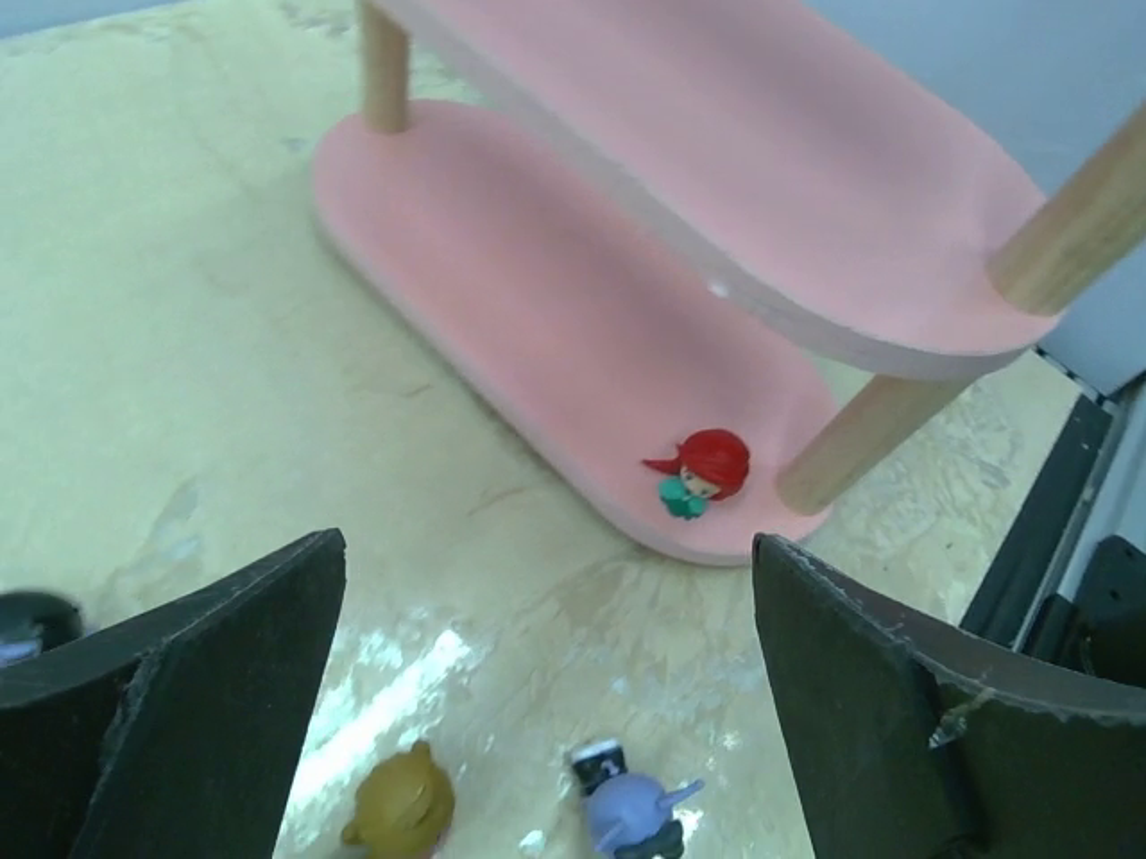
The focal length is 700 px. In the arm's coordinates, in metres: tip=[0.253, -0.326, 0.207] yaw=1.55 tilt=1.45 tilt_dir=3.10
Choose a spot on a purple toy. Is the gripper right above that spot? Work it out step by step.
Purple toy: at (631, 806)
Spot straight below the gripper: (468, 738)
Offset right in the picture ≈ 0.064 m
Offset up in the picture ≈ -0.029 m
Picture right, in the arm's axes = (cos(yaw), sin(yaw)) = (cos(1.55), sin(1.55)) = (0.021, 1.000)
Picture up, in the arm's axes = (-sin(yaw), cos(yaw)) = (-1.000, 0.021)
Move = offset right * picture right + offset up * picture up = 0.064 * (0.021, 1.000) + (-0.029) * (-1.000, 0.021) = (0.030, 0.063) m
Target = tip + move = (0.253, -0.326) + (0.030, 0.063) = (0.283, -0.263) m
Distance to move = sqrt(0.030^2 + 0.063^2) = 0.070 m
Lined up (within 0.02 m)? 0.070 >= 0.02, so no
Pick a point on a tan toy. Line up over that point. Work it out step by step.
Tan toy: at (403, 804)
Spot straight below the gripper: (468, 738)
Offset right in the picture ≈ -0.024 m
Offset up in the picture ≈ -0.033 m
Picture right, in the arm's axes = (cos(yaw), sin(yaw)) = (cos(1.55), sin(1.55)) = (0.021, 1.000)
Picture up, in the arm's axes = (-sin(yaw), cos(yaw)) = (-1.000, 0.021)
Move = offset right * picture right + offset up * picture up = -0.024 * (0.021, 1.000) + (-0.033) * (-1.000, 0.021) = (0.032, -0.025) m
Target = tip + move = (0.253, -0.326) + (0.032, -0.025) = (0.285, -0.351) m
Distance to move = sqrt(0.032^2 + (-0.025)^2) = 0.041 m
Lined up to begin with (within 0.02 m)? 0.041 >= 0.02, so no
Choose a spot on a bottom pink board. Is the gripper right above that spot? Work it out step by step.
Bottom pink board: at (598, 344)
Spot straight below the gripper: (468, 738)
Offset right in the picture ≈ 0.054 m
Offset up in the picture ≈ 0.210 m
Picture right, in the arm's axes = (cos(yaw), sin(yaw)) = (cos(1.55), sin(1.55)) = (0.021, 1.000)
Picture up, in the arm's axes = (-sin(yaw), cos(yaw)) = (-1.000, 0.021)
Move = offset right * picture right + offset up * picture up = 0.054 * (0.021, 1.000) + 0.210 * (-1.000, 0.021) = (-0.209, 0.058) m
Target = tip + move = (0.253, -0.326) + (-0.209, 0.058) = (0.044, -0.268) m
Distance to move = sqrt((-0.209)^2 + 0.058^2) = 0.217 m
Lined up (within 0.02 m)? 0.217 >= 0.02, so no
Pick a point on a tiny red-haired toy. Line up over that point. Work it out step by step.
Tiny red-haired toy: at (706, 473)
Spot straight below the gripper: (468, 738)
Offset right in the picture ≈ 0.093 m
Offset up in the picture ≈ 0.103 m
Picture right, in the arm's axes = (cos(yaw), sin(yaw)) = (cos(1.55), sin(1.55)) = (0.021, 1.000)
Picture up, in the arm's axes = (-sin(yaw), cos(yaw)) = (-1.000, 0.021)
Move = offset right * picture right + offset up * picture up = 0.093 * (0.021, 1.000) + 0.103 * (-1.000, 0.021) = (-0.101, 0.095) m
Target = tip + move = (0.253, -0.326) + (-0.101, 0.095) = (0.152, -0.231) m
Distance to move = sqrt((-0.101)^2 + 0.095^2) = 0.139 m
Lined up to begin with (within 0.02 m)? 0.139 >= 0.02, so no
